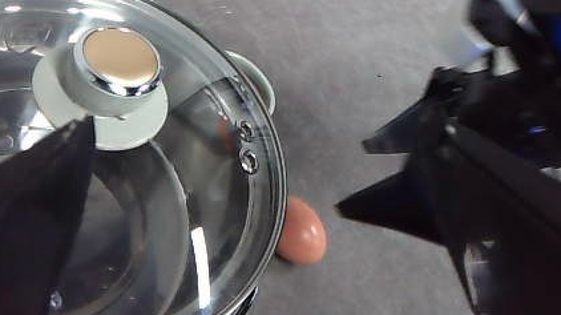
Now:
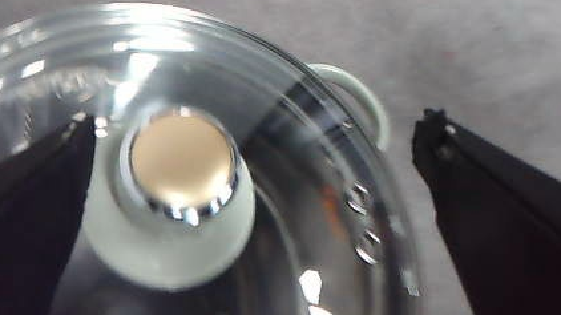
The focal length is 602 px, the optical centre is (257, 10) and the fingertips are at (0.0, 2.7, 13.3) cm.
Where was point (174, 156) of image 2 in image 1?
[114, 56]
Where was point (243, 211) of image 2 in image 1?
[157, 113]
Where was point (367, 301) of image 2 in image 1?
[244, 200]
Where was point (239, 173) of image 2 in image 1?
[158, 83]
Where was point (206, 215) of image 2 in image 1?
[133, 94]
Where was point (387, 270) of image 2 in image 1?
[261, 177]
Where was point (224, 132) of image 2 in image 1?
[152, 48]
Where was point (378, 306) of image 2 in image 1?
[251, 202]
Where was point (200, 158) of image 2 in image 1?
[132, 62]
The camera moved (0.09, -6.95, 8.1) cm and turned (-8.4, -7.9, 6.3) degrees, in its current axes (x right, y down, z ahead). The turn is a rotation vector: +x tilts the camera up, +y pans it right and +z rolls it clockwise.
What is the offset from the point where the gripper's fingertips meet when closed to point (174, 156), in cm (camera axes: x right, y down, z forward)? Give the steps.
Match in image 1: (114, 56)
Lens distortion: small
With the camera's turn undone = (114, 56) rotated by (8.4, 7.9, -6.3) degrees = (201, -22)
Parallax in y = -22 - 156 = -178 px
Pixels from centre = -22 - 10 = -32 px
Depth = (focal length × move down - pixels from centre × move ahead) / parallax = (602 × (-6.95) - (-32) × 8.1) / (-178) = (-4183.9 - (-259.2)) / (-178) = -3924.7 / (-178) = 22.0 cm
Right of the camera = (x - centre x) × depth / focal length = (174 - 257) × 22.0 / 602 = -3.0 cm
Down from the camera = (y - centre y) × depth / focal length = (156 - 10) × 22.0 / 602 = 5.3 cm
From the fingertips = (right, down, depth) - fingertips = (-3.0, 5.3, 22.0) - (0.0, 2.7, 13.3) = (-3.0, 2.6, 8.7) cm
Between the fingers? no
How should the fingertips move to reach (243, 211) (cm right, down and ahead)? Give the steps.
Match in image 1: (157, 113)
Lens distortion: small
With the camera's turn undone = (157, 113) rotated by (8.4, 7.9, -6.3) degrees = (248, 29)
Parallax in y = 29 - 211 = -182 px
Pixels from centre = 29 - 10 = 19 px
Depth = (focal length × move down - pixels from centre × move ahead) / parallax = (602 × (-6.95) - 19 × 8.1) / (-182) = (-4183.9 - 153.9) / (-182) = -4337.8 / (-182) = 23.8 cm
Right of the camera = (x - centre x) × depth / focal length = (243 - 257) × 23.8 / 602 = -0.6 cm
Down from the camera = (y - centre y) × depth / focal length = (211 - 10) × 23.8 / 602 = 7.9 cm
From the fingertips = (right, down, depth) - fingertips = (-0.6, 7.9, 23.8) - (0.0, 2.7, 13.3) = (-0.6, 5.2, 10.5) cm
Between the fingers? no
